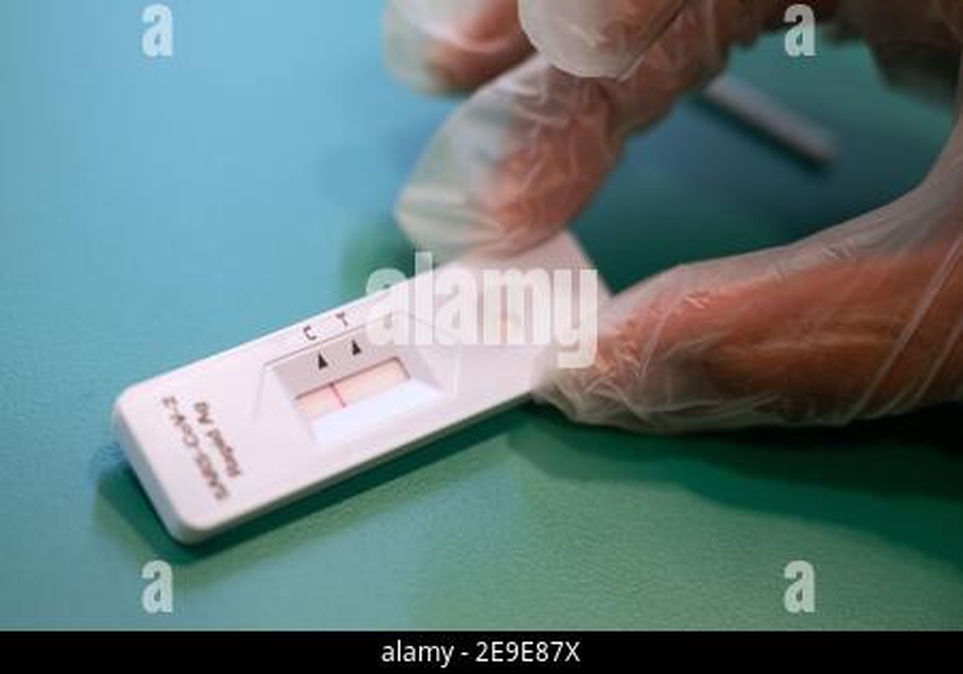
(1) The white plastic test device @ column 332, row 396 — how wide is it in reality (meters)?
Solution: About 0.020 m across.
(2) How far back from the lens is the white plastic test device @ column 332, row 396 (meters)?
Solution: Roughly 0.235 m.
